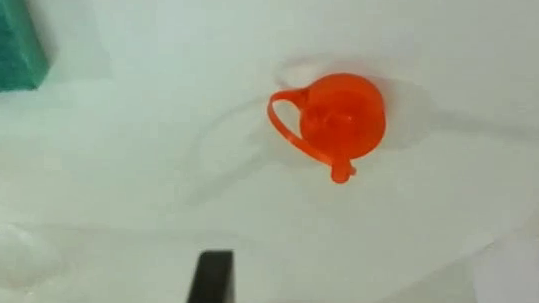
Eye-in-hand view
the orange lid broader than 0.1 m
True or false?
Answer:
False.
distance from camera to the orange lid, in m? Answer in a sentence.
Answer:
Its depth is about 0.343 m.
